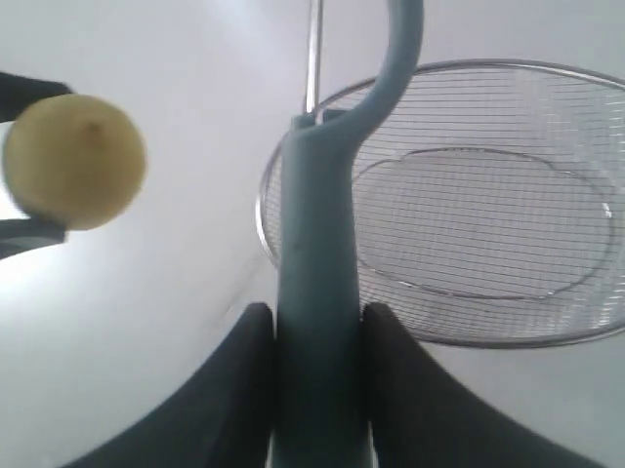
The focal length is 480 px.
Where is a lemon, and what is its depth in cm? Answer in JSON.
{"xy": [73, 161], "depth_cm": 19.6}
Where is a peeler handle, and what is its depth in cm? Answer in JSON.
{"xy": [317, 292], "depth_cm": 10.4}
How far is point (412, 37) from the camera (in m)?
0.133
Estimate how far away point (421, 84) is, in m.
0.403
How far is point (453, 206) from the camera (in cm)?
39.7
